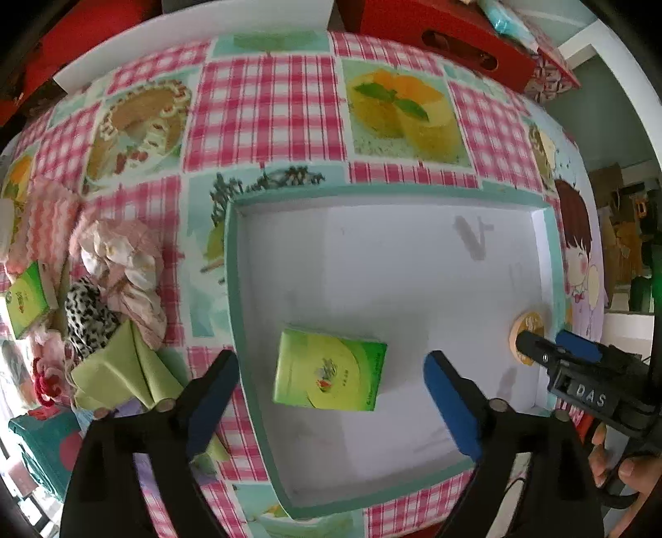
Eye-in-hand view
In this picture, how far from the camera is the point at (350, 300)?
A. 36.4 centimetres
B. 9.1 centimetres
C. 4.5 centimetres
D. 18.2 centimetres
D
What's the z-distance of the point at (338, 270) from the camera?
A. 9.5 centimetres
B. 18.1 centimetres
B
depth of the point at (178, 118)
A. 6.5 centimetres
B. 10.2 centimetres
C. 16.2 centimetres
C
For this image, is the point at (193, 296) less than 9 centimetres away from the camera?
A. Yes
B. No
B
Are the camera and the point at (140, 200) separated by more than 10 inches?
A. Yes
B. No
B
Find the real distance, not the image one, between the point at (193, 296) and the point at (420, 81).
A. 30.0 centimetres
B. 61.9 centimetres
A
